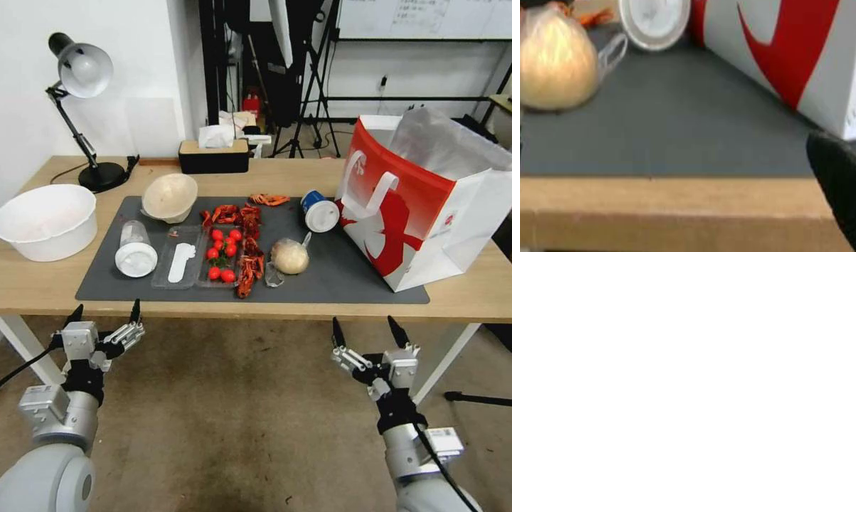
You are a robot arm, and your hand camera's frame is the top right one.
Question: I'm wondering how far pixel (750, 178) is from the ball near (550, 61). I need it in centimetres. A rough figure will do.
Answer: 18

Question: Next: pixel (550, 146) or pixel (789, 81), which is closer to the camera?
Answer: pixel (550, 146)

Question: Now find how far pixel (550, 146) is from pixel (789, 130). I need it in centimetres. A rough figure will do.
Answer: 18

Question: Camera-to-ball near (550, 61) range in centimetres? A rough figure will do.
Answer: 28

